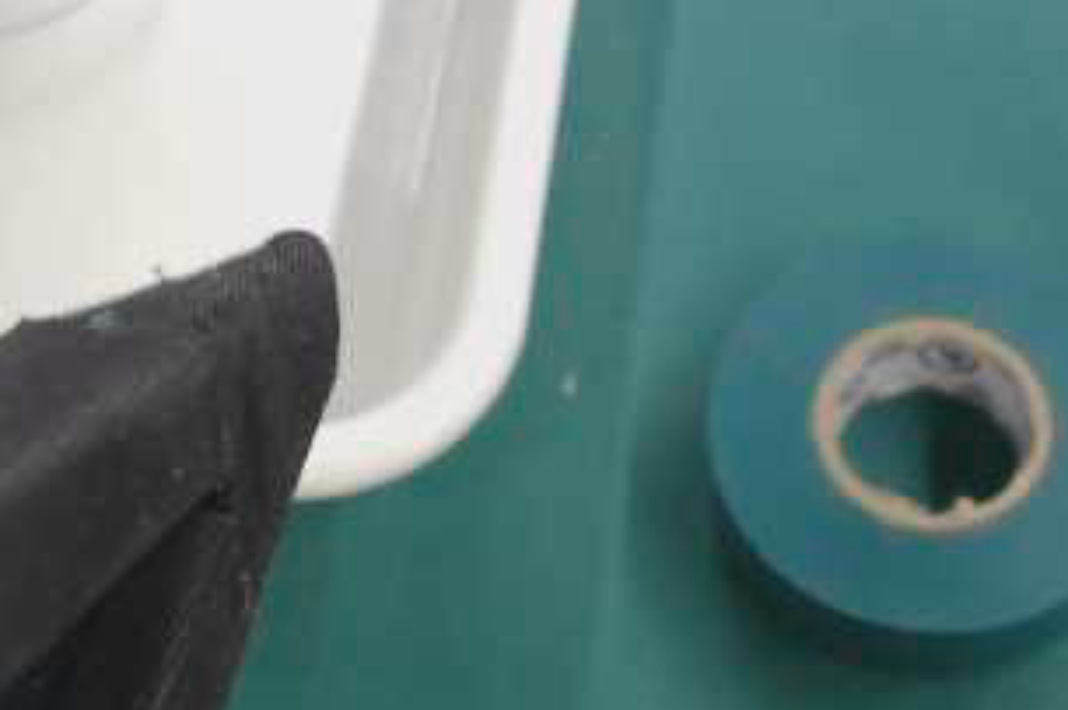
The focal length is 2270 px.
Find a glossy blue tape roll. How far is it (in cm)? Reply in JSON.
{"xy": [901, 582], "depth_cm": 34.5}
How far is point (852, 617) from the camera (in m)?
0.343
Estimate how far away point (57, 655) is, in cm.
13.8
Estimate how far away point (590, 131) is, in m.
0.412
